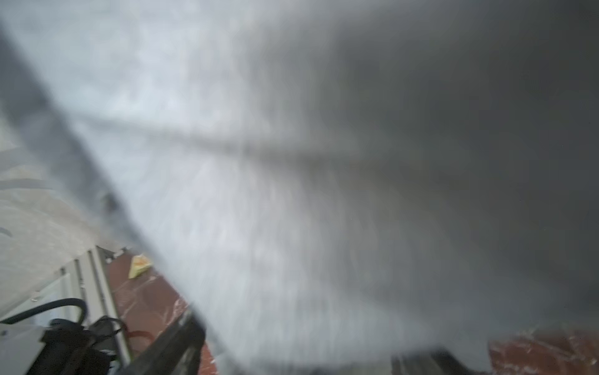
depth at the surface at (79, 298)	46.3 centimeters
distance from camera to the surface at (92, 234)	54.3 centimeters
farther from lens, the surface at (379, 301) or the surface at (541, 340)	The surface at (541, 340)
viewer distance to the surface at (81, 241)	53.3 centimeters
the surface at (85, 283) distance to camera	49.2 centimeters
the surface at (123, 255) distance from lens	53.0 centimeters
